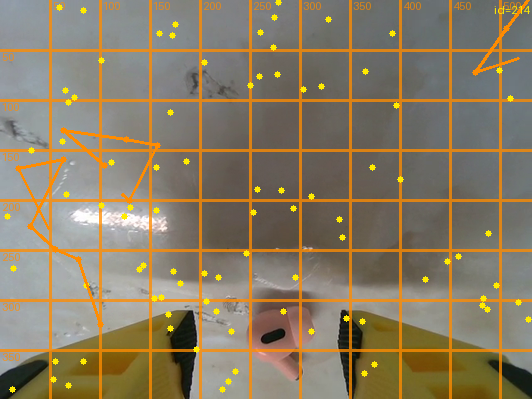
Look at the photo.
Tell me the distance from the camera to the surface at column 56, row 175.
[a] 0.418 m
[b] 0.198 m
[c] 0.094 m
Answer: c
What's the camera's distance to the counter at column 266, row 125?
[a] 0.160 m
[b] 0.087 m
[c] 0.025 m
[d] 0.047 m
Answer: b
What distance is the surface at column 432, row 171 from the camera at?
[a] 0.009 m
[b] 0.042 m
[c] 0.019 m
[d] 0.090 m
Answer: d
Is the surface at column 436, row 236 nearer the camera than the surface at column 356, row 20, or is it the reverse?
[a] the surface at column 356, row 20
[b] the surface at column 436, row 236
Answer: a
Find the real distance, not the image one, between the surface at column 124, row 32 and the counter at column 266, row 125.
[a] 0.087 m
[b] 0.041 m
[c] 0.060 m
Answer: b
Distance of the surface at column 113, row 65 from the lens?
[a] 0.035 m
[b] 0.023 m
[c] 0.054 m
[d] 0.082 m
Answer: d
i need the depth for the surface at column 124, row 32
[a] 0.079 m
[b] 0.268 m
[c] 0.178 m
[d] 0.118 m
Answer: a
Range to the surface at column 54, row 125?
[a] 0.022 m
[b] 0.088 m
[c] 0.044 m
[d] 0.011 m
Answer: b
